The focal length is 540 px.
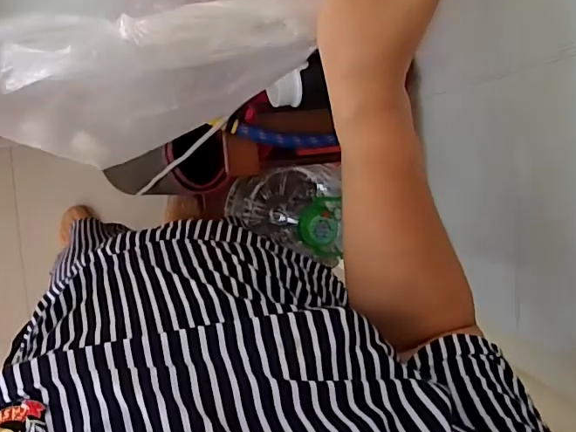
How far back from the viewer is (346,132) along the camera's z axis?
313 millimetres

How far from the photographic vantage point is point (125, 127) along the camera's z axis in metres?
0.348

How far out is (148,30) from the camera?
0.273 meters

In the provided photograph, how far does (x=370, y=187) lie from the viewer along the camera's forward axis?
0.327 m

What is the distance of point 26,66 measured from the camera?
0.860 ft

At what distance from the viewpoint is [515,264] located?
0.617 m

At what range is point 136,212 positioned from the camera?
1.261 metres

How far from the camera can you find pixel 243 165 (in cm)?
73.8
